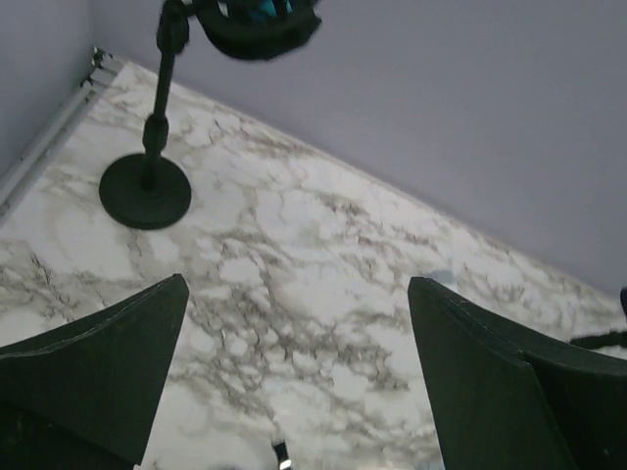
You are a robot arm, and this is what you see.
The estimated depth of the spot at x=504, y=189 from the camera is 65.3 centimeters.
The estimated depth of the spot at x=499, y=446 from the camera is 7.9 centimeters.
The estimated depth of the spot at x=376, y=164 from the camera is 66.6 centimeters.
